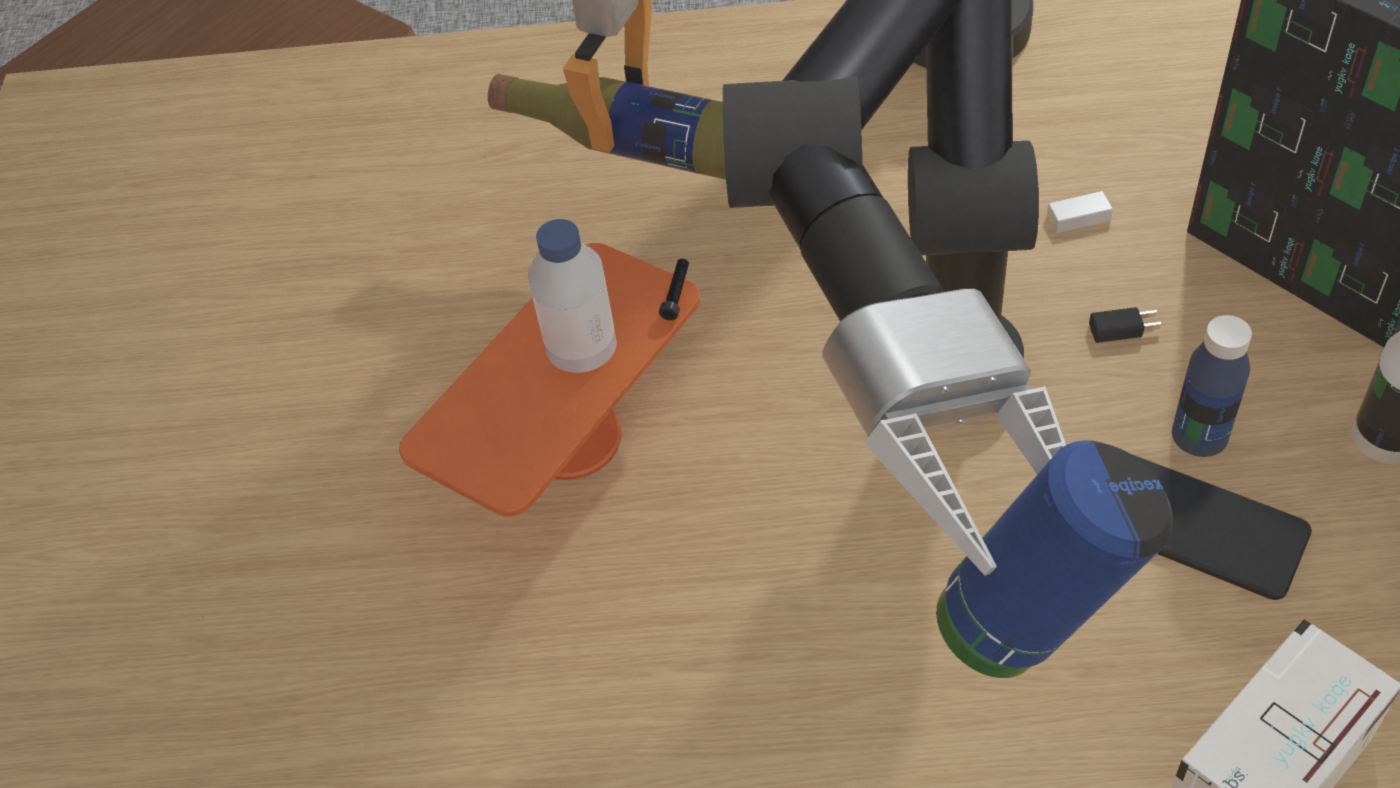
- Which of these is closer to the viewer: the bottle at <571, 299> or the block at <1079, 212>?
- The bottle.
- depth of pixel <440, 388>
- 127.5 cm.
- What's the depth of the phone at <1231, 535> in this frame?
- 111.9 cm.
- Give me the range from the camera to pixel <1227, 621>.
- 108.6 cm.
